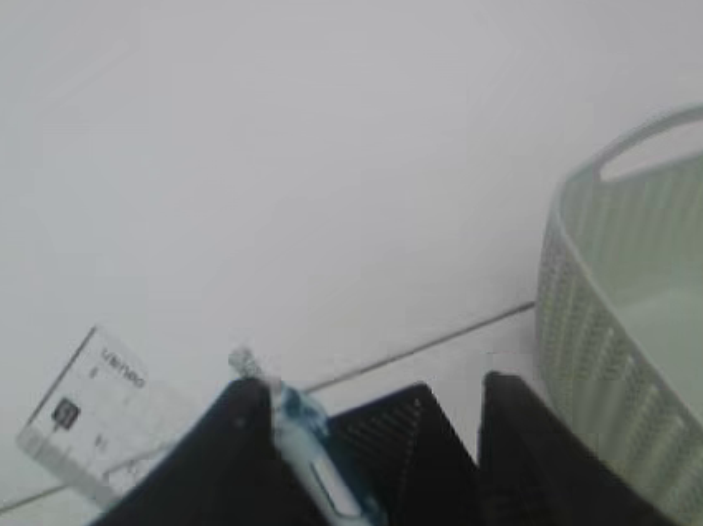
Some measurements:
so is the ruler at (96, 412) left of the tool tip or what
Yes
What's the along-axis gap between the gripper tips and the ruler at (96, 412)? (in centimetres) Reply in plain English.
About 4.4cm.
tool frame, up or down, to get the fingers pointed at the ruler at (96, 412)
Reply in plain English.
Go down.
